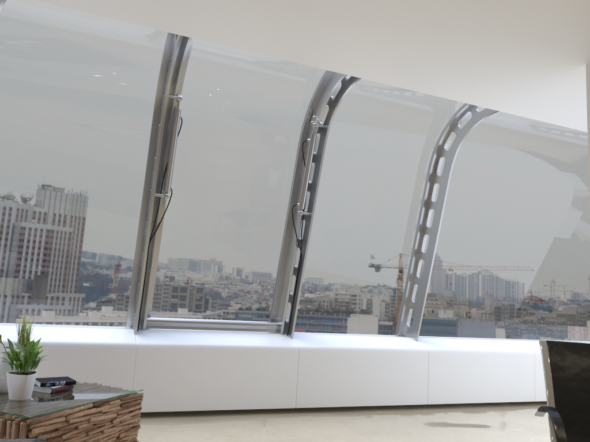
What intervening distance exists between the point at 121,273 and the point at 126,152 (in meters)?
1.14

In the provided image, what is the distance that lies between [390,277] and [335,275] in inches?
28.1

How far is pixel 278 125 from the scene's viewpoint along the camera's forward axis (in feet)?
16.7

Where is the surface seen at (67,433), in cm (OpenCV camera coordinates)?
(-129, 120, 289)

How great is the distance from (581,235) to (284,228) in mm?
4216

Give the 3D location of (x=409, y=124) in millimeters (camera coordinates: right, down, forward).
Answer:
(1230, -1038, 5496)

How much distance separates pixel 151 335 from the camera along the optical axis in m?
4.70

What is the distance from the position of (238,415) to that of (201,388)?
45cm

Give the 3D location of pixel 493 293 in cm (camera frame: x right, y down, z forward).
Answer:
(251, 92, 647)

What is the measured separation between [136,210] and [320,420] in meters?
2.60

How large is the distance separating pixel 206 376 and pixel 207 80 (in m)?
2.71

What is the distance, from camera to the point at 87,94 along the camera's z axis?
4469 mm

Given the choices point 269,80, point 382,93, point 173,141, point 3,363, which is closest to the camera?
point 3,363

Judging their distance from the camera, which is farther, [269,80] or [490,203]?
[490,203]

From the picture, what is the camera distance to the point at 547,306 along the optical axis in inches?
269

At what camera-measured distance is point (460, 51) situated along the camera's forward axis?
3.60 meters

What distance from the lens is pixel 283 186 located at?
17.2 feet

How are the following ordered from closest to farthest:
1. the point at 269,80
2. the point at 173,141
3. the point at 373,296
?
the point at 173,141, the point at 269,80, the point at 373,296

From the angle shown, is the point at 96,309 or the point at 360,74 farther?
the point at 96,309

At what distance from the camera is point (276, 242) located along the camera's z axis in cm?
534

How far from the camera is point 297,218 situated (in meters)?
5.18

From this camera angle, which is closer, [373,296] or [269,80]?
[269,80]

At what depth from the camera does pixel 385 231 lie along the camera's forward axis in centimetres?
576
